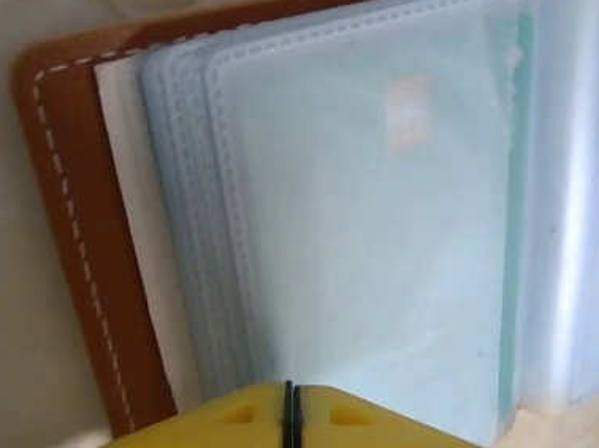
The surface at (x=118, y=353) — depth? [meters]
0.088 m
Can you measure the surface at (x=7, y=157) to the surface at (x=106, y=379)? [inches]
1.4 in
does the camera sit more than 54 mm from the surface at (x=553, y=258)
Yes
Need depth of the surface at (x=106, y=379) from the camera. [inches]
3.5 in
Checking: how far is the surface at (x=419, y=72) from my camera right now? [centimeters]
8.7 cm
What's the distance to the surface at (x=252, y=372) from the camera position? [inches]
3.6 in
